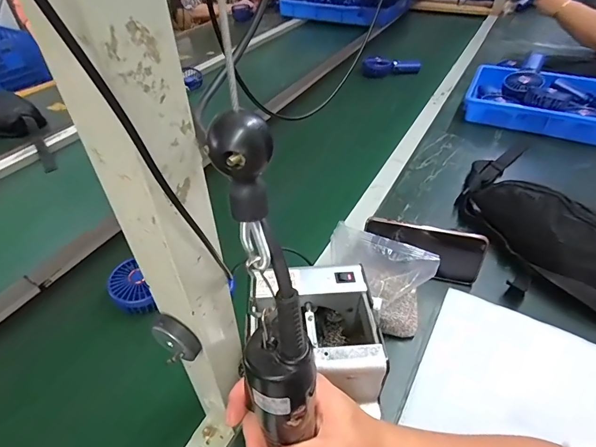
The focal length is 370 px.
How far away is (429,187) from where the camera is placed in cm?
74.8

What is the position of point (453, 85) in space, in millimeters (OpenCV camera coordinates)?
(447, -399, 1094)

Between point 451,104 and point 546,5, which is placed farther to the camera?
point 546,5

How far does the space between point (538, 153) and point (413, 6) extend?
1.208 metres

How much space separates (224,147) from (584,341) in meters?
0.572

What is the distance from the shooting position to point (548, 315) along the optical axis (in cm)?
52.1

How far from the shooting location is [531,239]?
0.595 metres

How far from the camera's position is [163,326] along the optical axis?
27.4 cm

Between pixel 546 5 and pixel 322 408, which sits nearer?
pixel 322 408

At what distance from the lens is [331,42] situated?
161.1 centimetres

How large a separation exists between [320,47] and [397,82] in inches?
21.95

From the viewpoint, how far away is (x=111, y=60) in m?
0.144

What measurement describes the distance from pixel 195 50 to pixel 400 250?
177.8 cm

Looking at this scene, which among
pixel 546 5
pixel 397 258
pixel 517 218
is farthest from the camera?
pixel 546 5

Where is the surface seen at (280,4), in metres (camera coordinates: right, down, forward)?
(-0.084, -1.013, 1.720)

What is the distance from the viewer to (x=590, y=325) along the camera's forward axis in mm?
517

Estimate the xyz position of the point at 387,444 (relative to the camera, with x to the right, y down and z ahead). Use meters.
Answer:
(0.068, 0.167, 0.287)

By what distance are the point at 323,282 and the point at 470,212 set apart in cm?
40.2

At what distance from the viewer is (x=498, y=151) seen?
0.850 m

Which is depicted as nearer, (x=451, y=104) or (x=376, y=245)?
(x=376, y=245)

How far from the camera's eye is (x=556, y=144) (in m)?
0.865

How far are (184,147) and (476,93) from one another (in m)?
1.008

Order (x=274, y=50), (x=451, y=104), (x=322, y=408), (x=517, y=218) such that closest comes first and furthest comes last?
(x=322, y=408), (x=517, y=218), (x=451, y=104), (x=274, y=50)
